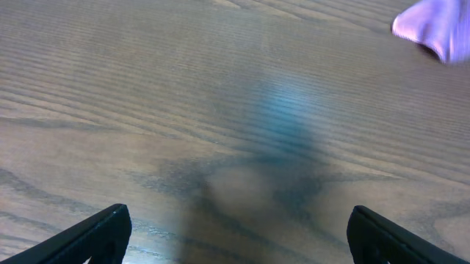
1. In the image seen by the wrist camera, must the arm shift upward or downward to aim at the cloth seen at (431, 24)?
up
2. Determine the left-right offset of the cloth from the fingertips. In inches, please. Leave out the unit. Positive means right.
+9.5
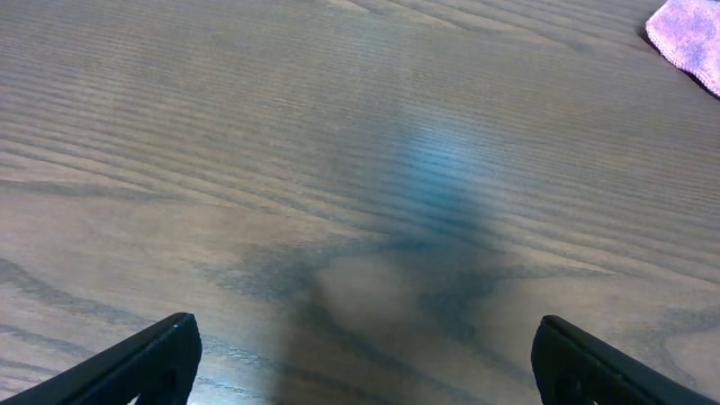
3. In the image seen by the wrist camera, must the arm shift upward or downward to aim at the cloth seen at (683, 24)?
up
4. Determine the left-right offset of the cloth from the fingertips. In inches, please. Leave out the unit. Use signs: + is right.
+10.3
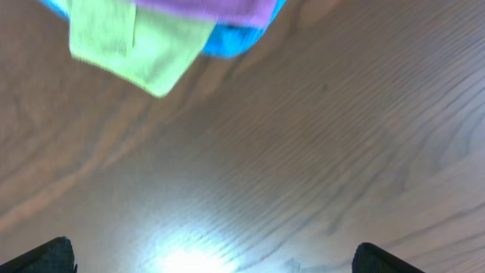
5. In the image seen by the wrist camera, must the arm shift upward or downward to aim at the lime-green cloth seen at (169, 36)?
up
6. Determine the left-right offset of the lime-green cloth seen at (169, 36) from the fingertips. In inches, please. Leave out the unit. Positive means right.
-1.4
